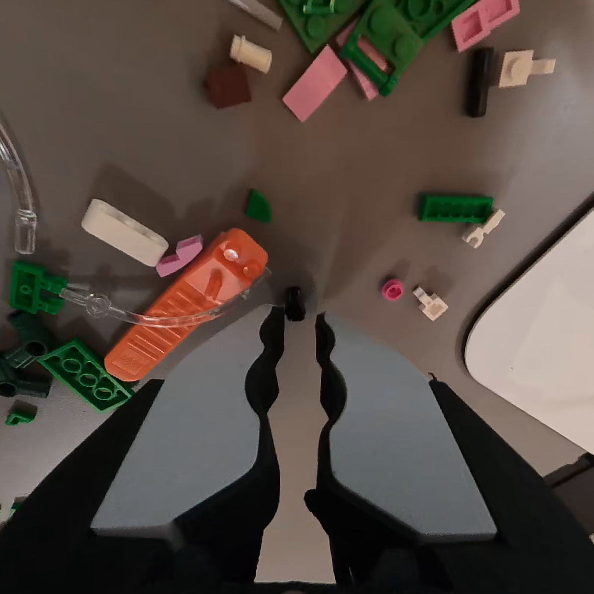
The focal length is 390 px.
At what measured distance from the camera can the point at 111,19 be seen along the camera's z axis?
0.337 ft

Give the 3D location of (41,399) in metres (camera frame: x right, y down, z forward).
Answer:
(-0.100, 0.041, 0.149)

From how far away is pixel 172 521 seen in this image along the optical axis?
59 millimetres

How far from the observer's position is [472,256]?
148 mm

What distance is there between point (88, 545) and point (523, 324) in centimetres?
16.8

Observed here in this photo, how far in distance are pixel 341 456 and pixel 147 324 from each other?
0.284 feet

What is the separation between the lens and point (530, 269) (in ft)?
0.495

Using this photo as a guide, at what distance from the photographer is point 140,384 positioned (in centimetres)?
15.4

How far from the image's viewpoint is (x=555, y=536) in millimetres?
58

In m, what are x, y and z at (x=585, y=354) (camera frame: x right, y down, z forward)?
(0.132, 0.028, 0.178)

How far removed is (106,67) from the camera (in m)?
0.106

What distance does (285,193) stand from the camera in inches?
5.04

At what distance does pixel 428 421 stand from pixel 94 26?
0.392 feet

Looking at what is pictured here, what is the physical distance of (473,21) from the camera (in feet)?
0.366

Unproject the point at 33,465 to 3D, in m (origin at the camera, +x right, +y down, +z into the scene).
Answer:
(-0.116, 0.076, 0.165)
